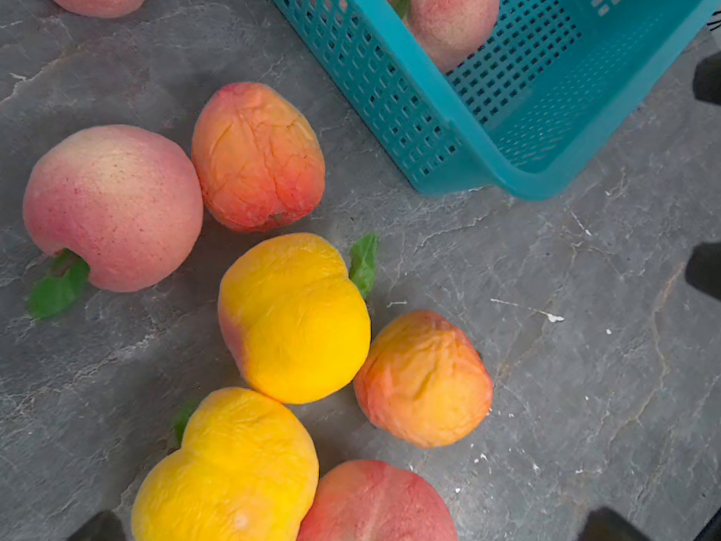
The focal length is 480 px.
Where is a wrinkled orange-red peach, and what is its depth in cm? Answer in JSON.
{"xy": [424, 387], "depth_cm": 24.0}
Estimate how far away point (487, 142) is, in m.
0.236
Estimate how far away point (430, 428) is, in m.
0.244
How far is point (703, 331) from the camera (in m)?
0.427
